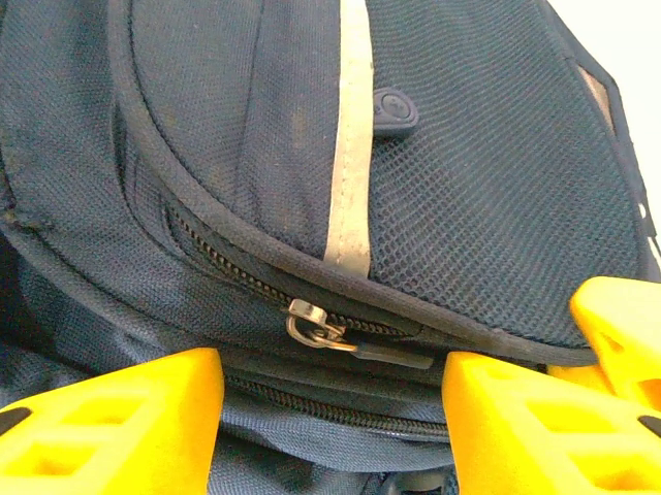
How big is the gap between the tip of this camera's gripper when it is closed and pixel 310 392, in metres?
0.01

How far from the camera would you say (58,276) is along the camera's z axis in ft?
0.29

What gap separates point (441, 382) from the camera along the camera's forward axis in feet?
0.35

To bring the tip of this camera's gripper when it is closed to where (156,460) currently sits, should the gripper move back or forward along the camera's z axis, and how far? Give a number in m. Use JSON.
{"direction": "back", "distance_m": 0.033}

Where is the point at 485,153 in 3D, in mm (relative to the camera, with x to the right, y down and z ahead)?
(47, -28, 120)

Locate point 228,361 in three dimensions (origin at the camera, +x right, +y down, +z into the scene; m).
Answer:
(-0.023, 0.027, 0.093)

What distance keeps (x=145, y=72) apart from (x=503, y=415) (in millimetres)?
100

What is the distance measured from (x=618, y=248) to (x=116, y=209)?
140 millimetres

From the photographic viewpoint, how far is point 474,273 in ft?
0.32

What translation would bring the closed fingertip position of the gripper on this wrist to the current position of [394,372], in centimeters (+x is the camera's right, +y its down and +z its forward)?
(1.6, 0.3, 0.7)

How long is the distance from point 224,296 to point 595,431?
72mm

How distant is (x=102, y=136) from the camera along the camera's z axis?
0.09 meters

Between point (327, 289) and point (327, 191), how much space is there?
2.1 centimetres

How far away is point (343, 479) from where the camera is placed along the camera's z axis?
0.394 feet

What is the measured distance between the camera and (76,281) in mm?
88

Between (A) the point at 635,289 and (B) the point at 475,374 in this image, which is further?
(A) the point at 635,289

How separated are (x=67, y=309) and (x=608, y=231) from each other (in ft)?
0.51

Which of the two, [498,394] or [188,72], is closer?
[498,394]

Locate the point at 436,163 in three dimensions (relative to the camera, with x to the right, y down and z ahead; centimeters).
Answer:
(2.8, -2.2, 10.7)

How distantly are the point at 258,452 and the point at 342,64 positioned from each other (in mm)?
104

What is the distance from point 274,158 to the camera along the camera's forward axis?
8.9cm

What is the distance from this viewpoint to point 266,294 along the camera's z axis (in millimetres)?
85

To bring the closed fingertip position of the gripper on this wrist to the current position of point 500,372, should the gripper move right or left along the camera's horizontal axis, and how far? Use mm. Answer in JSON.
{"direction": "right", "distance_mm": 33}

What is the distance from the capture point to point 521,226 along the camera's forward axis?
0.372 ft
